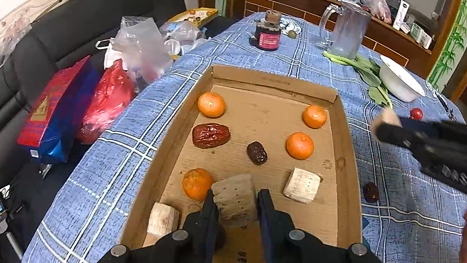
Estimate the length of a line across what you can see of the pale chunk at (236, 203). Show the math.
True size ≈ 3.0 cm
Endpoints: (228, 177), (244, 225)
Apparent size = √((244 - 228)² + (225 - 177)²) = 51 px
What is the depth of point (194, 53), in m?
0.376
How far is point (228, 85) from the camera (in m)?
0.323
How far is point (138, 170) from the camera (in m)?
0.213
